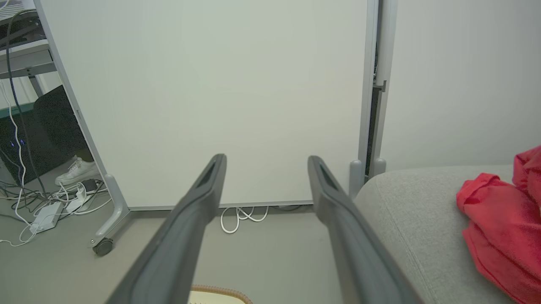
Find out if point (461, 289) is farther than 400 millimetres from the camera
Nope
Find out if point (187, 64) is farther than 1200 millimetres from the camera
Nope
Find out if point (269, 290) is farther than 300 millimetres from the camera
Yep
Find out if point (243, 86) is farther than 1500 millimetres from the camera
Nope
